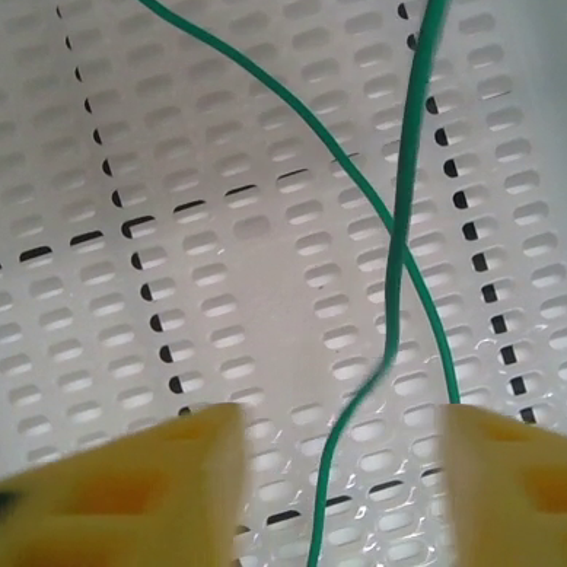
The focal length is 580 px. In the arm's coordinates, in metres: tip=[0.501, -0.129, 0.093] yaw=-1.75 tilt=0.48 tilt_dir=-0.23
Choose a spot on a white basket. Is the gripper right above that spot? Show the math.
White basket: pixel (48, 159)
Going straight down, the gripper lands at: (336, 341)
Gap right in the picture: about -0.086 m
Gap up in the picture: about 0.054 m
Picture right, in the arm's axes = (cos(yaw), sin(yaw)) = (cos(-1.75), sin(-1.75)) = (-0.178, -0.984)
Picture up, in the arm's axes = (-sin(yaw), cos(yaw)) = (0.984, -0.178)
Move = gap right * picture right + gap up * picture up = -0.086 * (-0.178, -0.984) + 0.054 * (0.984, -0.178) = (0.068, 0.075) m
Goal = tip + move = (0.501, -0.129) + (0.068, 0.075) = (0.569, -0.054) m
Distance to move = sqrt(0.068^2 + 0.075^2) = 0.101 m
Lined up (within 0.02 m)? 0.101 >= 0.02, so no
